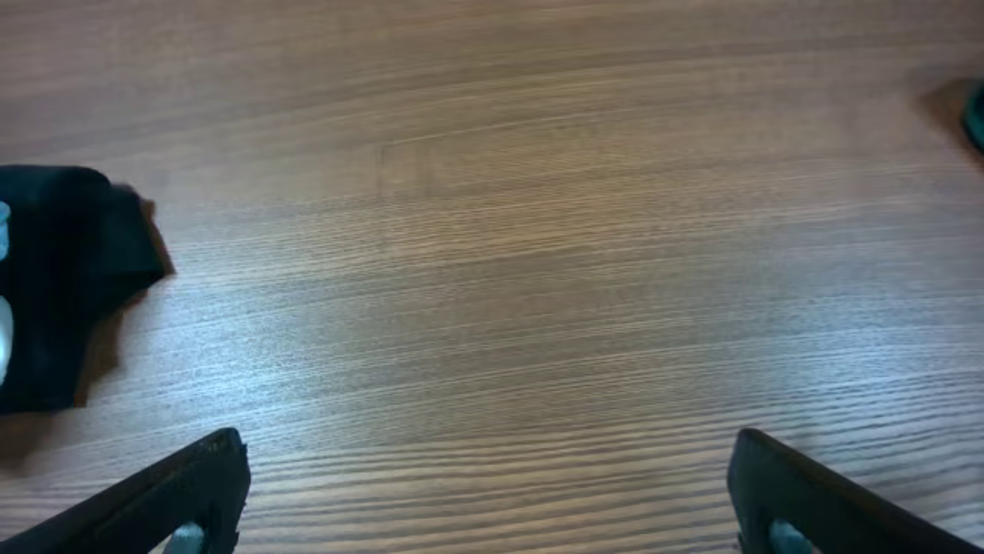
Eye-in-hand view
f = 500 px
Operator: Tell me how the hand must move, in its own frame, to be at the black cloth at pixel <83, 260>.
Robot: 26.9 centimeters to the left / 6.1 centimeters down / 22.5 centimeters forward
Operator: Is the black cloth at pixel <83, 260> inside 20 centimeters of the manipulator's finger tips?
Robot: nope
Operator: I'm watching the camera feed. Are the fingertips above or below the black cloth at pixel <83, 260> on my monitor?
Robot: below
